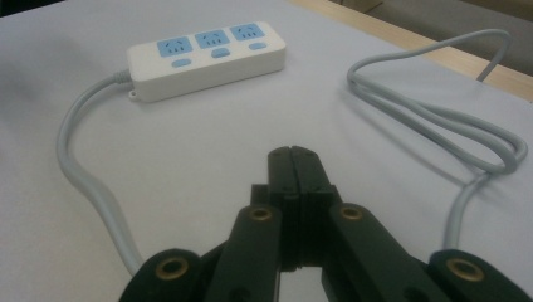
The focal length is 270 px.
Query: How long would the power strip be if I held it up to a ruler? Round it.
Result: 16 cm
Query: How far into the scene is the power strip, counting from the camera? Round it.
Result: 28 cm
